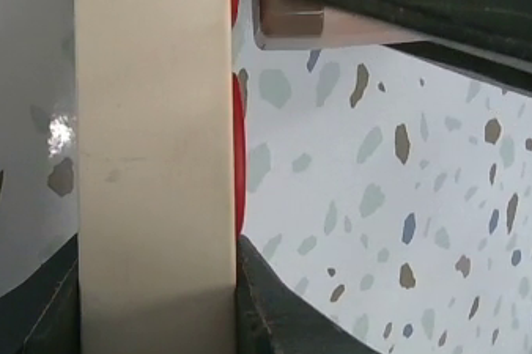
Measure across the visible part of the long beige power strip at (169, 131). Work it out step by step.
True size ≈ 2.7 cm
Opposite edges: (78, 133), (229, 130)
Size in the image = sqrt((229 - 78)^2 + (133 - 130)^2) = 151 px
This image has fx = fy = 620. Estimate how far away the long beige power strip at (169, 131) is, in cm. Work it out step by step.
Distance from the camera = focal length * true size / size in the image = 620 * 2.7 / 151 = 11.1 cm
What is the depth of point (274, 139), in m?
0.23
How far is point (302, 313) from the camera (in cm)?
9.4
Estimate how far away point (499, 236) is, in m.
0.39
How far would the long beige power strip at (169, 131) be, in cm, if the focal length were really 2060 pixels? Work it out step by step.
Distance from the camera = focal length * true size / size in the image = 2060 * 2.7 / 151 = 36.8 cm
